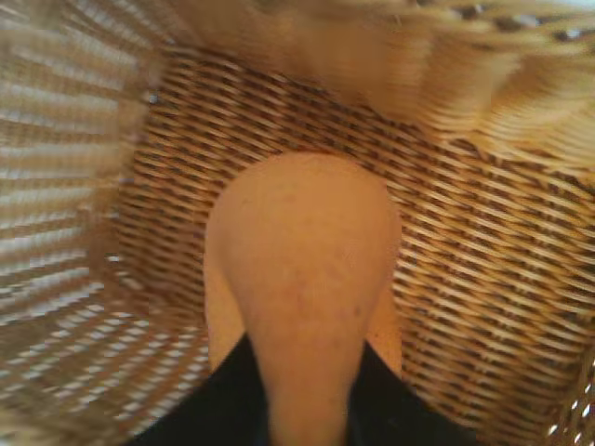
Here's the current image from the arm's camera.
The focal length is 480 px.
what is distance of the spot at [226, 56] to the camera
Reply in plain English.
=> The depth is 21.7 centimeters.
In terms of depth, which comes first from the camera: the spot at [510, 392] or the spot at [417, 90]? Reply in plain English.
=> The spot at [417, 90] is nearer.
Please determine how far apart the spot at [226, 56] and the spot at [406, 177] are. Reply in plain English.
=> It comes to 9.8 centimeters.
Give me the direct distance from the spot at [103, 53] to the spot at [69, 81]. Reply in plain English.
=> About 1.9 centimeters.
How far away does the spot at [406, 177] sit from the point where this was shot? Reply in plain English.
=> Depth: 20.3 centimeters.
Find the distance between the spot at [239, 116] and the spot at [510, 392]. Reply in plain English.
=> Around 16.5 centimeters, point to point.
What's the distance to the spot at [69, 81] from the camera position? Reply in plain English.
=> About 19.7 centimeters from the camera.
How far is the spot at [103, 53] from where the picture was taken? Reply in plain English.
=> I'd say 20.3 centimeters.
